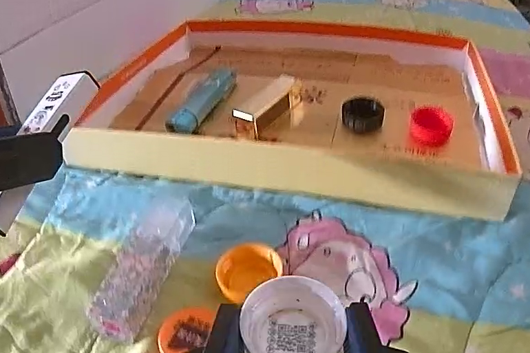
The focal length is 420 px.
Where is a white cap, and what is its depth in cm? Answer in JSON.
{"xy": [294, 328], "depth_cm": 12.0}
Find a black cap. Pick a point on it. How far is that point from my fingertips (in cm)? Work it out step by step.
Where the fingertips would meet: at (299, 322), depth: about 12.9 cm
Black cap: at (364, 116), depth: about 28.7 cm
Ahead = object depth - fingertip depth = 28.7 - 12.9 = 15.8 cm
Right of the fingertips: about 4.7 cm
Down from the fingertips: about -9.9 cm
Straight-line distance = sqrt(ahead^2 + right^2 + down^2) = sqrt(15.8^2 + 4.7^2 + (-9.9)^2) = 19.2 cm
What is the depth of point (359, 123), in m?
0.285
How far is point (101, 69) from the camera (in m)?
0.414
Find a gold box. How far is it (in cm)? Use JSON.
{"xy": [266, 115], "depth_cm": 29.0}
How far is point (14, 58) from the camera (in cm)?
29.4
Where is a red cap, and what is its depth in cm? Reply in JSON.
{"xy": [431, 126], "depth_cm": 29.1}
